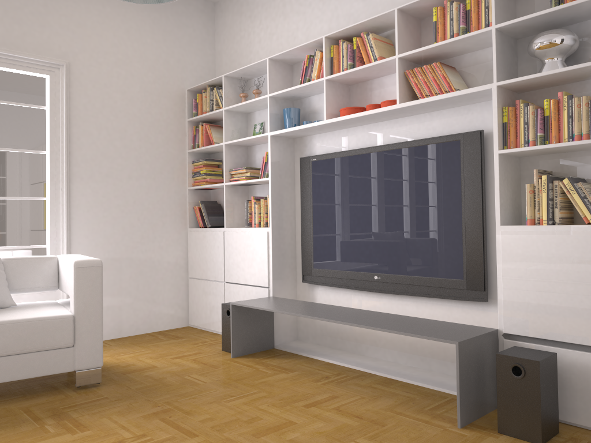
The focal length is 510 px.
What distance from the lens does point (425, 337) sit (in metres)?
2.74

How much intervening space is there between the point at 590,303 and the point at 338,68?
235 centimetres

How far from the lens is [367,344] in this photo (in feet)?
12.9

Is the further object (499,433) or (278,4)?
(278,4)

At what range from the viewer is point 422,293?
138 inches

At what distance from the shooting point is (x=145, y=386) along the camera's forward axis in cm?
334

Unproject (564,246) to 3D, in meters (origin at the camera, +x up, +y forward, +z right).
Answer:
(-0.18, 2.62, 1.38)

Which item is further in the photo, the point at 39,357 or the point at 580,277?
the point at 39,357

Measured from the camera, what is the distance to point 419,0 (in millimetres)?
3294

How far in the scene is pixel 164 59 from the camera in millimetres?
5212

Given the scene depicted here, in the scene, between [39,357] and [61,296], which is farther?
[61,296]

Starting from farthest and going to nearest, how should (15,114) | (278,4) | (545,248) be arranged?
(278,4) → (15,114) → (545,248)

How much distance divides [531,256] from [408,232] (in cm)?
96

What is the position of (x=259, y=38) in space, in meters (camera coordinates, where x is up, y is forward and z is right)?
(1.71, 5.08, -0.36)

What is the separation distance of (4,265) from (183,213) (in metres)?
1.96

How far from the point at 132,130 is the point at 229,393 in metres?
2.86

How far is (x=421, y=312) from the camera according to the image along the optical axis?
3588 mm

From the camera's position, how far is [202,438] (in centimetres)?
252

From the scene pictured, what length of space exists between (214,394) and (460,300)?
169 centimetres

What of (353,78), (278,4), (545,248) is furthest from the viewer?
(278,4)

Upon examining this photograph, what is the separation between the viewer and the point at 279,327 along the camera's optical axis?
4.38 metres

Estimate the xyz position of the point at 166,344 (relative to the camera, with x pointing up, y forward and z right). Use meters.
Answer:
(-1.18, 4.51, -1.14)

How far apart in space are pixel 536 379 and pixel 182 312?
3690mm
